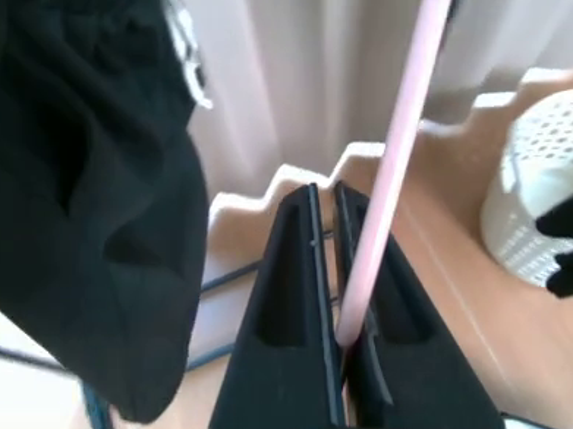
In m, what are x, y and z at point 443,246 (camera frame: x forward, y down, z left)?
(1.160, 0.078, -0.381)

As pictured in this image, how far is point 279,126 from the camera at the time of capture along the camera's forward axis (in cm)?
100.7

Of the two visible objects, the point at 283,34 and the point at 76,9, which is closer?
the point at 76,9

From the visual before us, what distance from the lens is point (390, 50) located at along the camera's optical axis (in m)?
0.89

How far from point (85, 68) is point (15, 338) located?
1.15m

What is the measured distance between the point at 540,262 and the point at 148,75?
0.88m

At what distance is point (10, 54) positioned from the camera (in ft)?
0.75

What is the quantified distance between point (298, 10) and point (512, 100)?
2.867 feet

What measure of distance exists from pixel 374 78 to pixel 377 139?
241mm

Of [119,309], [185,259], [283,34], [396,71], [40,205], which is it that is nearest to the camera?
[40,205]

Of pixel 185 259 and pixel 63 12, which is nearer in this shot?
pixel 63 12

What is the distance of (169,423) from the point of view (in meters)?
1.08

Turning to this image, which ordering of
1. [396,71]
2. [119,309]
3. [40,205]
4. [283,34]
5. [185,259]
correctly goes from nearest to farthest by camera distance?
[40,205] → [119,309] → [185,259] → [283,34] → [396,71]

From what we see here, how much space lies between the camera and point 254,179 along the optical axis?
3.510 feet

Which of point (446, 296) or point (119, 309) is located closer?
point (119, 309)

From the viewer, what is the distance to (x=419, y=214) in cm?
120.1

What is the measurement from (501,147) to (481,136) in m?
0.06

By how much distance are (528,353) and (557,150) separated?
470mm

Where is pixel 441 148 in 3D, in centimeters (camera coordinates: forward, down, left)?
(128.1, -17.7, -41.5)

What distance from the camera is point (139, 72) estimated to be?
322 millimetres

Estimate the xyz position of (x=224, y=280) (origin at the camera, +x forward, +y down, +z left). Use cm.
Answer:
(116.1, 16.0, 15.0)

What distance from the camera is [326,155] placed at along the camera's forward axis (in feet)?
3.63

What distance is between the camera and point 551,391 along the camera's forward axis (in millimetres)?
1009
